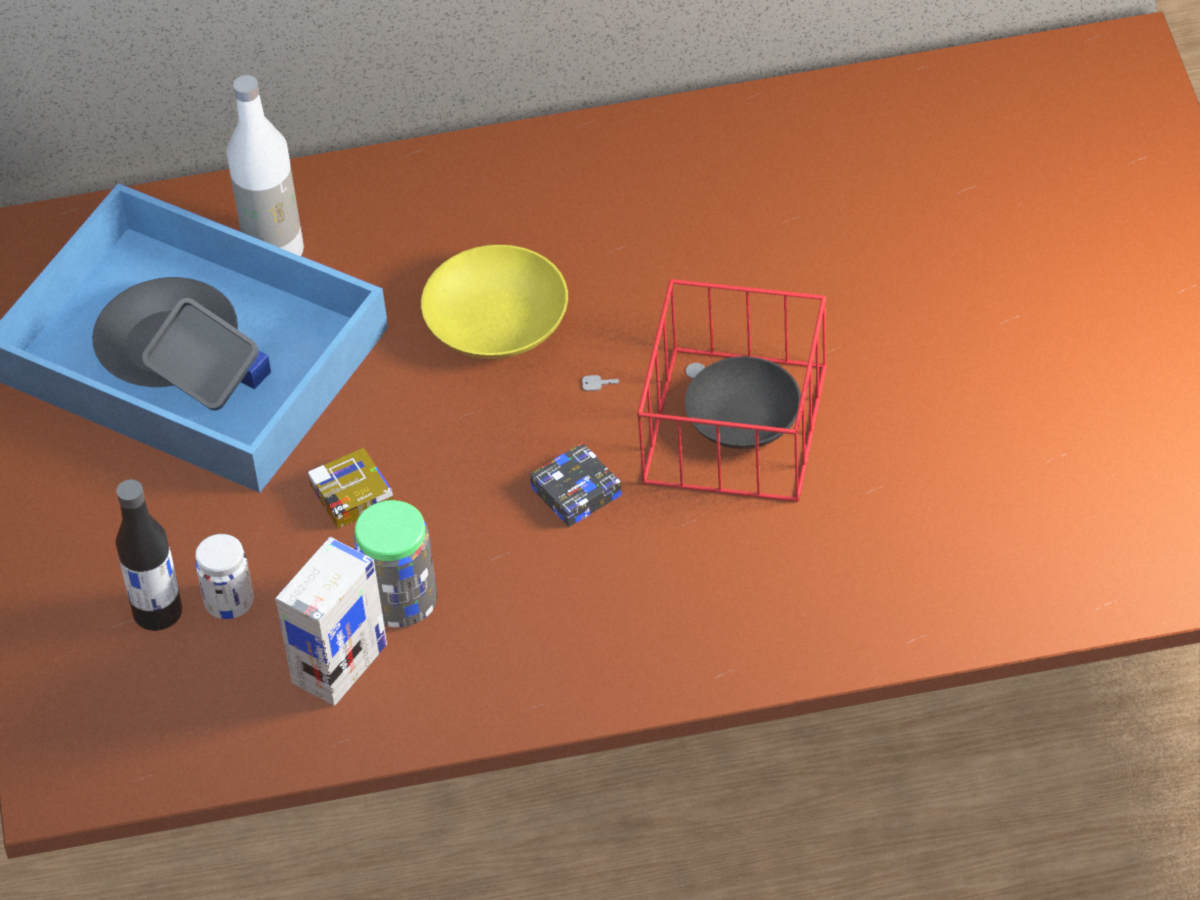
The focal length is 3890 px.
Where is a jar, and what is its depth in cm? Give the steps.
Position in the image: (398, 560)
Opposite edges: (375, 571), (430, 550)
Size in the image = sqrt((430 - 375)**2 + (571 - 550)**2) = 59 px
Real size ~ 6.9 cm
Depth = focal length * real size / size in the image = 3890 * 6.9 / 59 = 454.9 cm
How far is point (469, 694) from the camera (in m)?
4.547
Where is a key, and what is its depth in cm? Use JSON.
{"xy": [596, 383], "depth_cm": 483.5}
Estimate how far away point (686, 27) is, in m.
5.145
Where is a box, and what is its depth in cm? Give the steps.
Position in the image: (349, 487)
Opposite edges: (321, 502), (378, 470)
Size in the image = sqrt((378 - 321)**2 + (502 - 470)**2) = 65 px
Real size ~ 8.2 cm
Depth = focal length * real size / size in the image = 3890 * 8.2 / 65 = 490.7 cm
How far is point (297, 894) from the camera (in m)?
5.397
